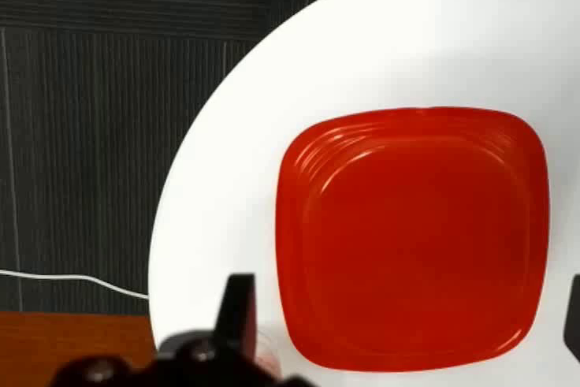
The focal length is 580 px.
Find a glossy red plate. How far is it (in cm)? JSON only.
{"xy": [413, 196], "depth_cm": 49.6}
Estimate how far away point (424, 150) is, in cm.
48.5
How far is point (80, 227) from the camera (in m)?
1.264
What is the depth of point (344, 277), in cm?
51.6
